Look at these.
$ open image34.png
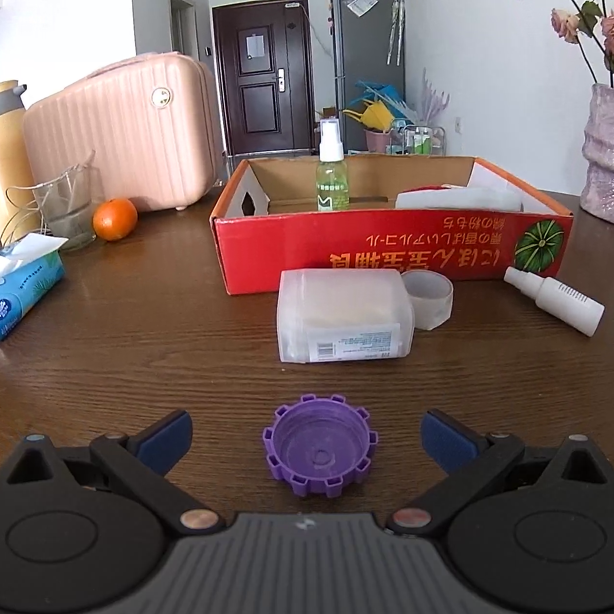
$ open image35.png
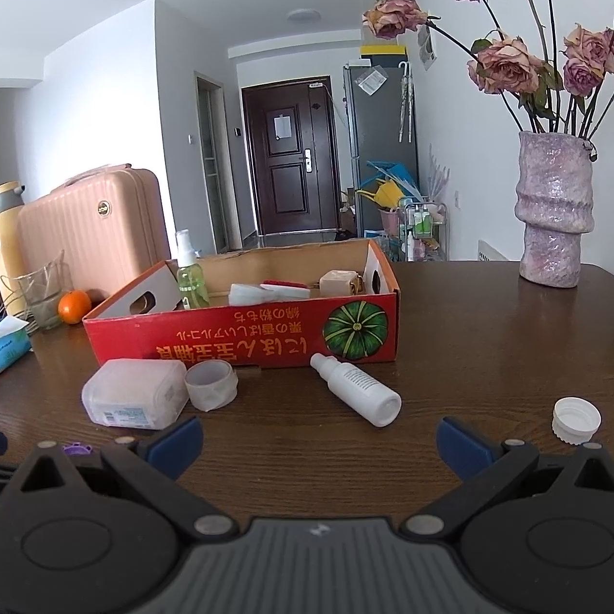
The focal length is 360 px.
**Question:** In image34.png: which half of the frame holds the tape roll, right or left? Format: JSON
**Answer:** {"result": "right"}

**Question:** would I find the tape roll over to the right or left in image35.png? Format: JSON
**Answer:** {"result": "left"}

